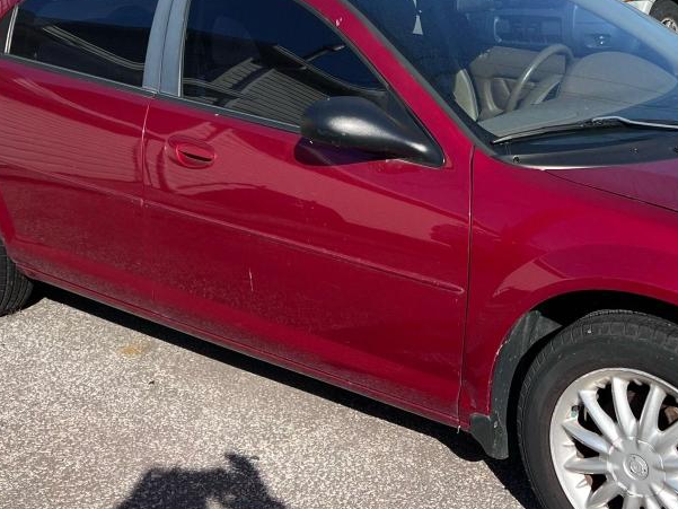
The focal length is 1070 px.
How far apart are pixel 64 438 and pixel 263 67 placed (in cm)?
146

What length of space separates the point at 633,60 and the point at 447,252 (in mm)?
1207

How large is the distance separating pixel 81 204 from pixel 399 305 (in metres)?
1.46

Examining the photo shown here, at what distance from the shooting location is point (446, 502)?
3293 mm

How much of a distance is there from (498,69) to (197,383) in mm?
1699

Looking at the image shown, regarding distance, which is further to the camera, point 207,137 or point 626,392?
point 207,137

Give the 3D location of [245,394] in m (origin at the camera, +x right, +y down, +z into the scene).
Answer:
(-0.34, 0.51, 4.04)

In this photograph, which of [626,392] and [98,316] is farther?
[98,316]

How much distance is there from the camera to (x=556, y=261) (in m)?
2.74

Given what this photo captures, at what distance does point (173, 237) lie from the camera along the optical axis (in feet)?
12.1

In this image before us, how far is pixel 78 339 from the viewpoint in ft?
15.2

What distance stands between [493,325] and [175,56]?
1530mm

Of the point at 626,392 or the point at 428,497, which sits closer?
the point at 626,392

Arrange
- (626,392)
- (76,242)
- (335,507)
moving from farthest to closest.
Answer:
(76,242), (335,507), (626,392)

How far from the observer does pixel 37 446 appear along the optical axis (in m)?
3.80

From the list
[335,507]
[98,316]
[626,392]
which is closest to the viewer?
[626,392]

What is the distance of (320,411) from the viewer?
3.88 meters

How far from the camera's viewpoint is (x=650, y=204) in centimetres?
268

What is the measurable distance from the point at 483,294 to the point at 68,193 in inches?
71.5

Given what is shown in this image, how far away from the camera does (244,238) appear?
344cm

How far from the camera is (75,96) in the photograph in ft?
13.0

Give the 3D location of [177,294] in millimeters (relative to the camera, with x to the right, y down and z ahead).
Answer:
(-551, 131, 3766)

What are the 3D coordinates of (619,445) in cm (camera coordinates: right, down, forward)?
(72, 49, 275)
